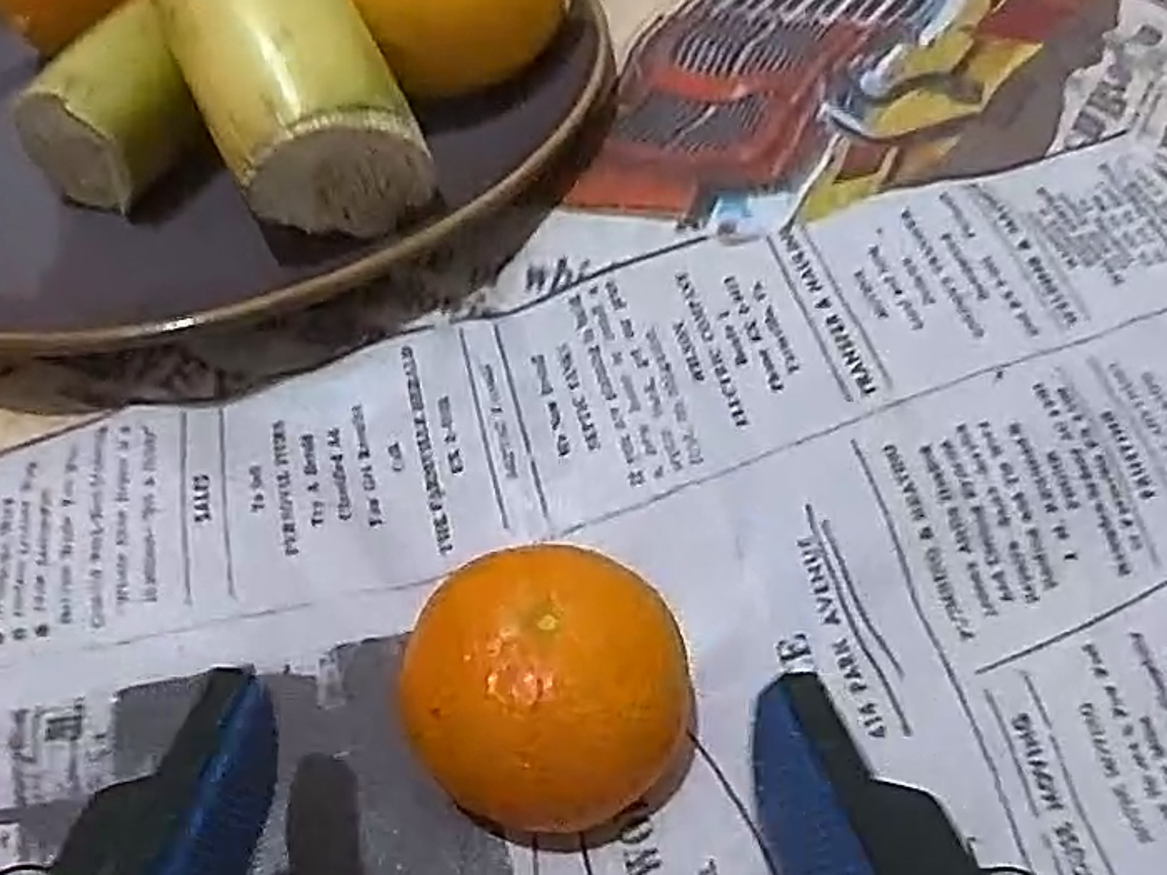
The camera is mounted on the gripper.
Panning which way, right or left, would bring the red vintage truck through the centre of the view before it exits?
right

Which half of the picture would contain the red vintage truck, left or right, after a flip that keeps the left and right edges where they are?
right

If the camera's far clipping plane were pulled steadily inward, which of the red vintage truck or the small round orange mandarin near (544,685) would get clipped first?
the red vintage truck

For a time-of-flight sensor at the lens, would the small round orange mandarin near (544,685) or the red vintage truck return its echo earlier? Answer the red vintage truck or the small round orange mandarin near (544,685).
the small round orange mandarin

